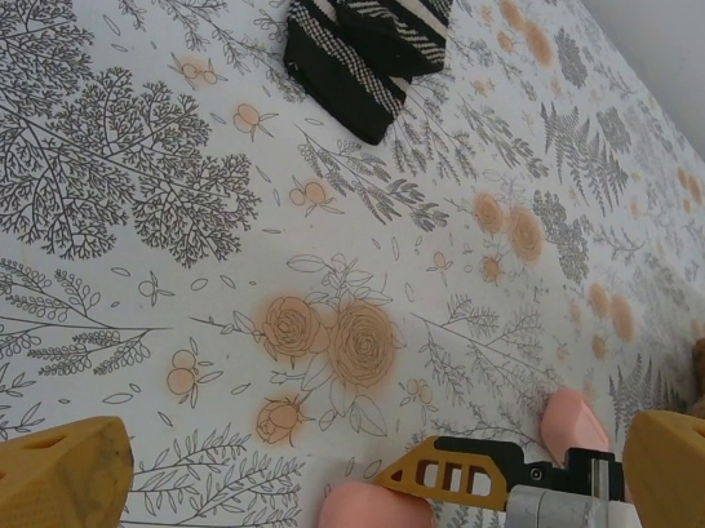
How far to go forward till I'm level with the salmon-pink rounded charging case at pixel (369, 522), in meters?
0.069 m along the approach axis.
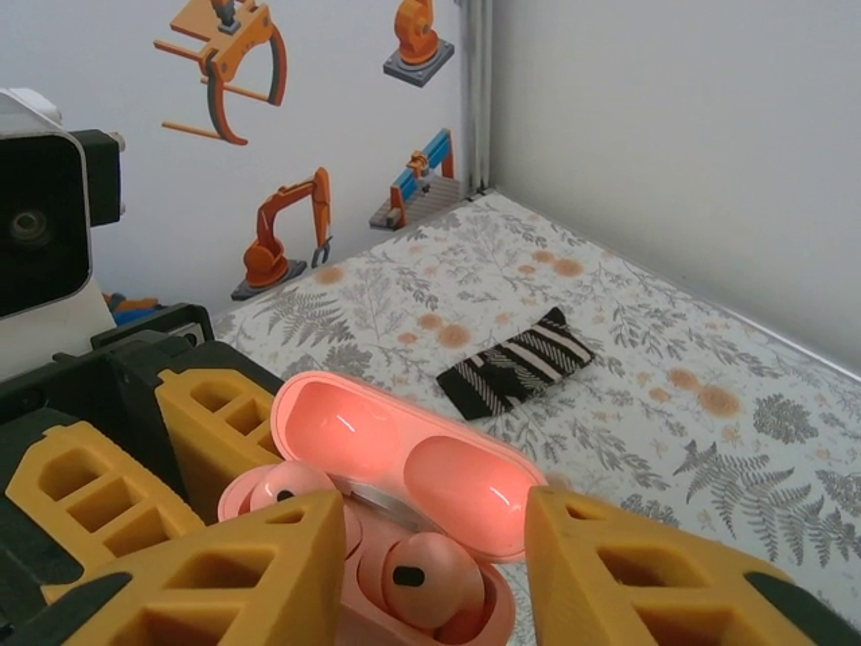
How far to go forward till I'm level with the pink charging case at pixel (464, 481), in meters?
0.010 m along the approach axis.
